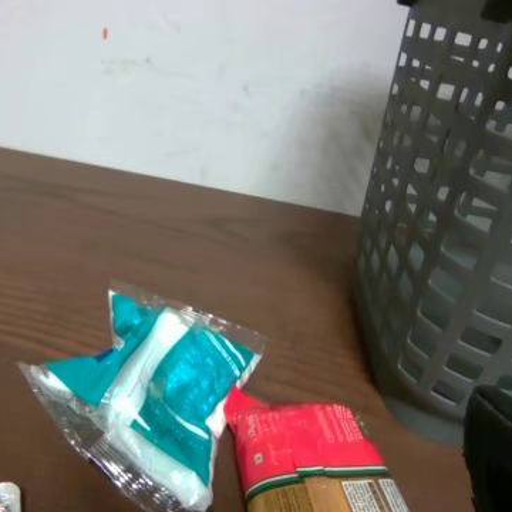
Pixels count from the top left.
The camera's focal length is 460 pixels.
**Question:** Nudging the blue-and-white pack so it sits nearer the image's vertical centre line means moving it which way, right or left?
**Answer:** Right

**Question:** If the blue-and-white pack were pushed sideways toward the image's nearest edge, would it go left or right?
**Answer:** Left

